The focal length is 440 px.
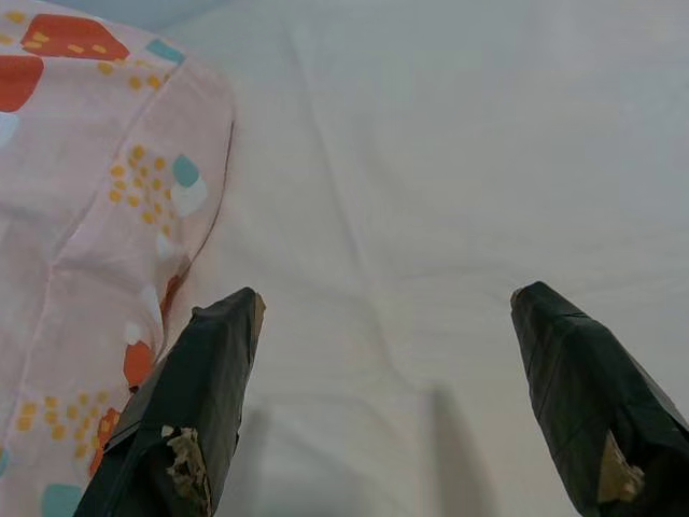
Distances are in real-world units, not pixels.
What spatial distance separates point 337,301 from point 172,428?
0.156 m

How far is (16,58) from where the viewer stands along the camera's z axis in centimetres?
23.4

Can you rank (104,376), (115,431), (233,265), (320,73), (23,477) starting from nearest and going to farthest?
(115,431), (23,477), (104,376), (233,265), (320,73)

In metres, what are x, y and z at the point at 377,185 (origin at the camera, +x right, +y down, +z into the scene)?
(0.020, -0.040, 0.262)

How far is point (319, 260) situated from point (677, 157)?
184mm

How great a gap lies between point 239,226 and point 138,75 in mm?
124

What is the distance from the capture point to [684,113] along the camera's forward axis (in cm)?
22.4

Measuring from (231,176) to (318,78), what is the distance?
0.128 meters

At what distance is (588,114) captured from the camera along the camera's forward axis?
0.245 m

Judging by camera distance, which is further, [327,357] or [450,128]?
[450,128]

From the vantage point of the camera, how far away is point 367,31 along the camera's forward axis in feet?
1.334

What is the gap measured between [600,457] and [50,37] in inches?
13.69

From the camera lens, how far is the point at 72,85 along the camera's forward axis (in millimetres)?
246

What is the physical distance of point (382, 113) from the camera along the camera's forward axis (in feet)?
1.013

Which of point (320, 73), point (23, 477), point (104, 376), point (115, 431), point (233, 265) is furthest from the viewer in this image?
point (320, 73)

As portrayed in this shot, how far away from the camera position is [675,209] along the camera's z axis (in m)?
0.189

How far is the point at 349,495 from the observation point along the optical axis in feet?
0.516

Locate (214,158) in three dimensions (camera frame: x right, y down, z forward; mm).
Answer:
(-94, -67, 314)

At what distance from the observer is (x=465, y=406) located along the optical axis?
165mm

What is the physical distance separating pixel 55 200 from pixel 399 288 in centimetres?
16.8

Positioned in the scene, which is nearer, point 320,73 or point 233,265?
point 233,265

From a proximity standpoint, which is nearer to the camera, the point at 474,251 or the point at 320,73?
the point at 474,251

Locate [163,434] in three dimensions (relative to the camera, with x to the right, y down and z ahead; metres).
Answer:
(-0.026, 0.026, 0.062)
